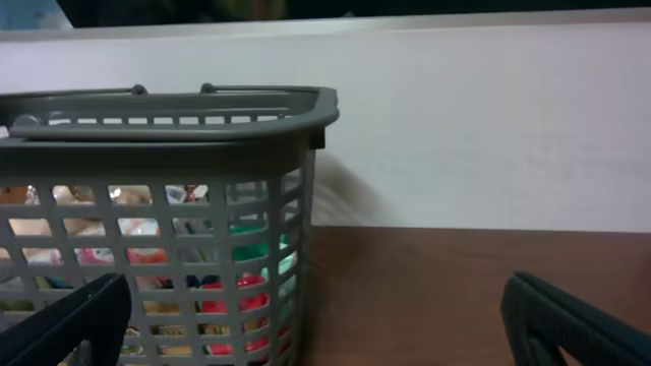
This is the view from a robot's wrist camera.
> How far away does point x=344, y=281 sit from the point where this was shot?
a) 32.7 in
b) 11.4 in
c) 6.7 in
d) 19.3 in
d) 19.3 in
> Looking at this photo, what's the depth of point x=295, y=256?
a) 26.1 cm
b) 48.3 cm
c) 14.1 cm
a) 26.1 cm
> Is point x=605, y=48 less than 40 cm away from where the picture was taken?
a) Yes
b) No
b) No
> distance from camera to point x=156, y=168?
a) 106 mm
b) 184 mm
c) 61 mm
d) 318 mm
b) 184 mm
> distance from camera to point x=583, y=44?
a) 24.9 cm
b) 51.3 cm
b) 51.3 cm
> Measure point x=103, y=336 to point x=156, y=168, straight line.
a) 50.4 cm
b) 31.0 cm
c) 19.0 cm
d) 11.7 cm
d) 11.7 cm
